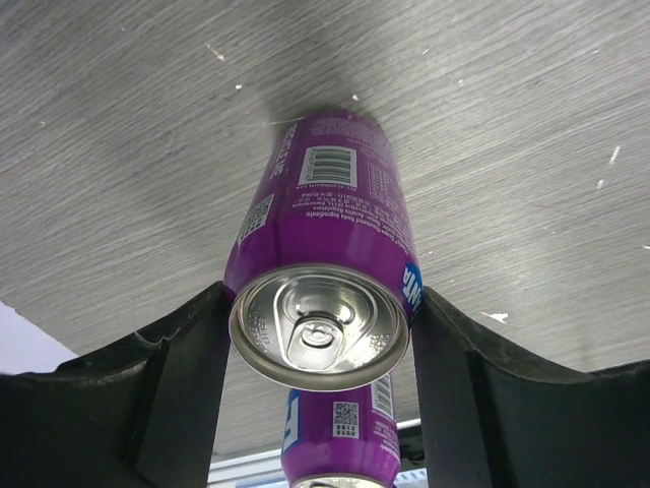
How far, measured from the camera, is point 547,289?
26.4 cm

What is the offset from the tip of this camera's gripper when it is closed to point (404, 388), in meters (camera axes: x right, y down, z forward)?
(0.071, 0.106, 0.193)

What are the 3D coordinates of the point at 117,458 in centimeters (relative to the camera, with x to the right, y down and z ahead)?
(-3.6, 3.7, 6.8)

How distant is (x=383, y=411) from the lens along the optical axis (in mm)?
215

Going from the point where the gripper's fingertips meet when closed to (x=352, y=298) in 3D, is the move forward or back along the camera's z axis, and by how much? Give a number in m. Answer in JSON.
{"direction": "back", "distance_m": 0.033}

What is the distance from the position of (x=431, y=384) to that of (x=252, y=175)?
5.85 inches

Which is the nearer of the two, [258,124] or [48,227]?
[258,124]

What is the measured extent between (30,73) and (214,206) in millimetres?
105

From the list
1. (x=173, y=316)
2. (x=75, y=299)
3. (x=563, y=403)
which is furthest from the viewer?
(x=75, y=299)

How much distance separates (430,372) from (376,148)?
0.310ft

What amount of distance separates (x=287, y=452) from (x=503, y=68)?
21.5cm

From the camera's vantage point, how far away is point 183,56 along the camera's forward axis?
180mm

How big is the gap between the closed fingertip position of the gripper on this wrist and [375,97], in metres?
0.100

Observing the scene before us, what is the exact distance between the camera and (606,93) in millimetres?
184

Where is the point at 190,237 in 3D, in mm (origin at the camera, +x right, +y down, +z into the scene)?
(-83, -5, 245)

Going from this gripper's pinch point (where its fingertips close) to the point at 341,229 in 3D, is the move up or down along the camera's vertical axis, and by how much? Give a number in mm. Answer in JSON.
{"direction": "up", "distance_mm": 22}

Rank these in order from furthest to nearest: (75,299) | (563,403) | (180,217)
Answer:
(75,299) → (180,217) → (563,403)

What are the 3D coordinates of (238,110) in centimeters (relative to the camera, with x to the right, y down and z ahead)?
(-4.3, -6.7, 19.5)

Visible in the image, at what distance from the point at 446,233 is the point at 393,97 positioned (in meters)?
0.090

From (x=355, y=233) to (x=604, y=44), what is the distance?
152 millimetres

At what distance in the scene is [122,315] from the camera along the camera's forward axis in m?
0.294

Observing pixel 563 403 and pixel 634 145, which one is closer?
pixel 563 403

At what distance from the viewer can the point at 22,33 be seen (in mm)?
176

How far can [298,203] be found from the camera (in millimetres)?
123

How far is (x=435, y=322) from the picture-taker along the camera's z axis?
0.355ft

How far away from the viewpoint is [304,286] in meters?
0.115
